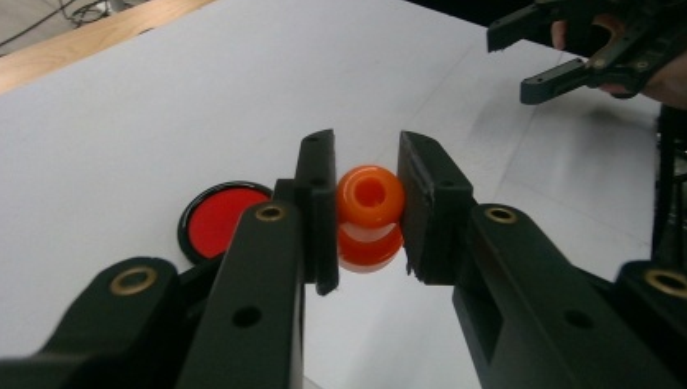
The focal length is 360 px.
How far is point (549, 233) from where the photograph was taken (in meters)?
0.25

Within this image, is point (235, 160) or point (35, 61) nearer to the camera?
point (235, 160)

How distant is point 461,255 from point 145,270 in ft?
0.22

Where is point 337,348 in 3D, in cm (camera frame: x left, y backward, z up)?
(0.3, -19.1, -8.3)

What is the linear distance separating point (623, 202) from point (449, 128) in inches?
5.77

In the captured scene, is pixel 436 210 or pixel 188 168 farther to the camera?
pixel 188 168

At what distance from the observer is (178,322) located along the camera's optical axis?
2.44 inches

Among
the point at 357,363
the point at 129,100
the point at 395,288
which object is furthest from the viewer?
the point at 129,100

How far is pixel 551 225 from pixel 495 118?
11.9cm

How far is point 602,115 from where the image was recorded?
0.35m

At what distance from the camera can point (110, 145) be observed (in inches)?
10.67

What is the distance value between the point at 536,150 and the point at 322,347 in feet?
0.80

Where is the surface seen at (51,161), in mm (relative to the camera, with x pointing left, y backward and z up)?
(212, -256, 24)

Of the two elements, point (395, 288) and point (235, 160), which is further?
point (235, 160)

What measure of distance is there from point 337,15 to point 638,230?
1.235ft

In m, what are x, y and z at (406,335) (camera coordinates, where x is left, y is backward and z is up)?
(-0.035, -0.198, -0.079)

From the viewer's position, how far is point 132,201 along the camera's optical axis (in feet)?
0.79

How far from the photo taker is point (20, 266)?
0.20 meters

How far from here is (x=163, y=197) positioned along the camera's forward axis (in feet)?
0.80

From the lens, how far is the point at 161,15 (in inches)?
17.38

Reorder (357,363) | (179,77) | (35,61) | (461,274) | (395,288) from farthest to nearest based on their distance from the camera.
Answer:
(35,61) → (179,77) → (395,288) → (357,363) → (461,274)

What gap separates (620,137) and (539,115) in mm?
74

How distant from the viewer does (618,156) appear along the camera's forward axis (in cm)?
31.2
